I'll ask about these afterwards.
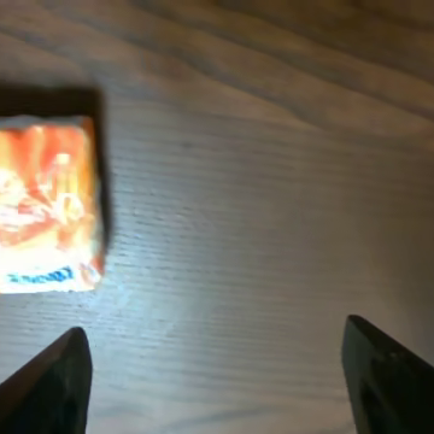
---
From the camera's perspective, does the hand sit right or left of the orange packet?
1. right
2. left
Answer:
1
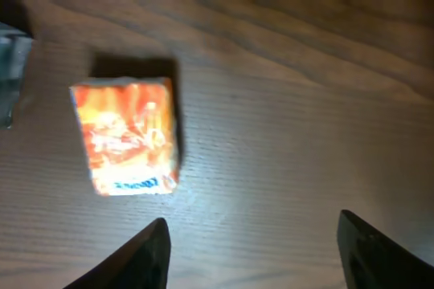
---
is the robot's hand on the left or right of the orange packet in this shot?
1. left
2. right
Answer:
2
